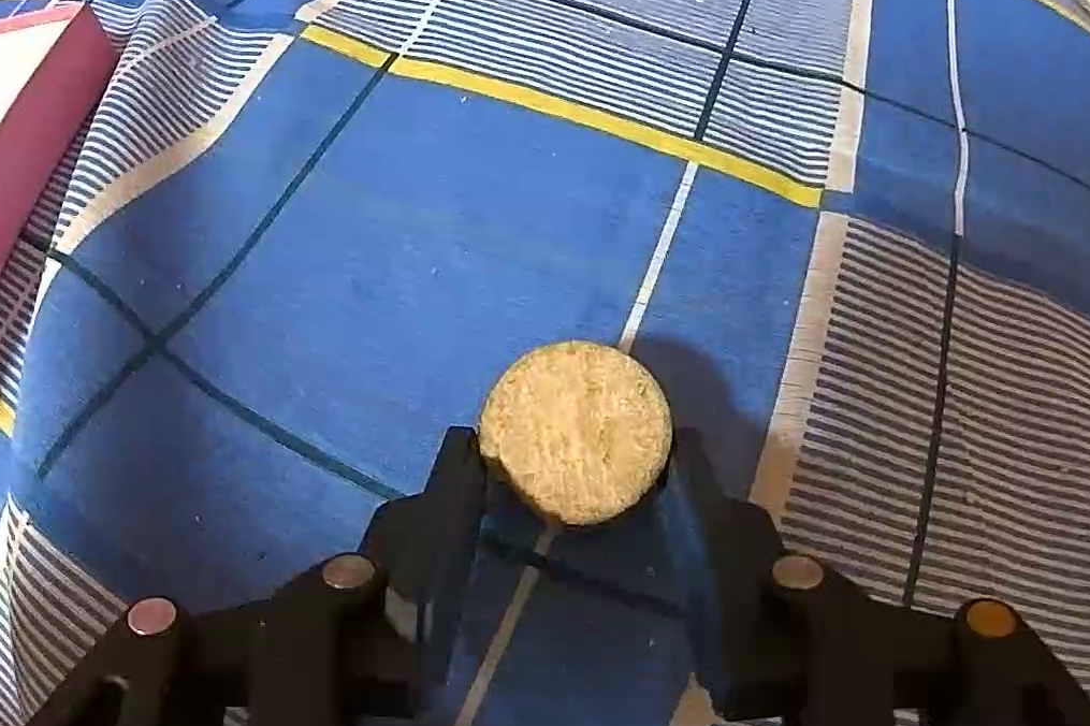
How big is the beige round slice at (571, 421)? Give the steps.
Actual size ≈ 3.2 cm
Endpoints: (514, 364), (643, 493)
Apparent size = √((643 - 514)² + (493 - 364)²) = 182 px
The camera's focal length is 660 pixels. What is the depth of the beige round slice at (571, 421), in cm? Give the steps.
Distance from the camera = focal length × actual size / apparent size = 660 × 3.2 / 182 = 11.6 cm
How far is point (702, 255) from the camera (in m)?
0.156
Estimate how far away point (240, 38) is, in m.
0.191
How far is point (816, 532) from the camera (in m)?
0.122
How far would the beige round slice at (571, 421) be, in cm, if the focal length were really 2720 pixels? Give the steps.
Distance from the camera = focal length × actual size / apparent size = 2720 × 3.2 / 182 = 47.8 cm
